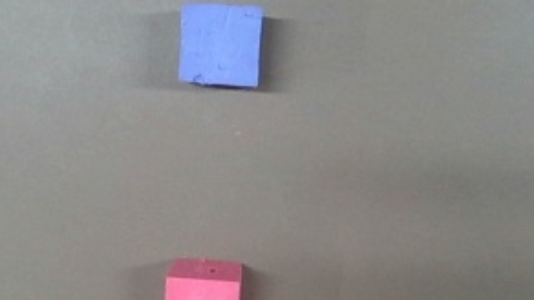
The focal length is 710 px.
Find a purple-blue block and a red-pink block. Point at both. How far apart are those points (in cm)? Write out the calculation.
Purple-blue block: at (220, 33), depth ≈ 53.5 cm
Red-pink block: at (200, 284), depth ≈ 57.4 cm
Offset across the image ≈ 19.3 cm
Depth offset = 57.4 − 53.5 = 3.9 cm
Straight-line distance = √(offset across the image² + depth offset²) = √(19.3² + 3.9²) = 19.7 cm
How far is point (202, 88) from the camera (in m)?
0.60
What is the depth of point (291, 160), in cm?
60.9
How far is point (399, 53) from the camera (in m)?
0.59
